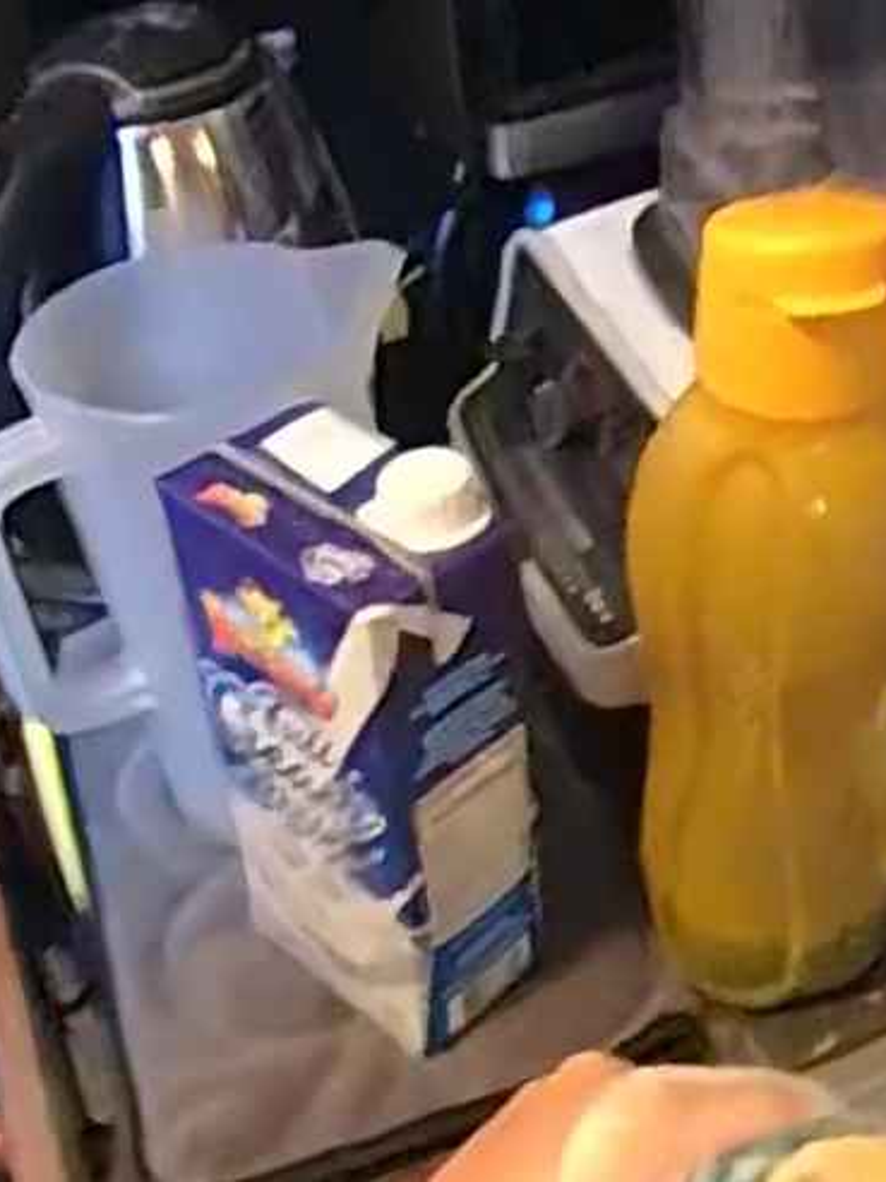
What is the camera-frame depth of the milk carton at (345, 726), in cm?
48.5
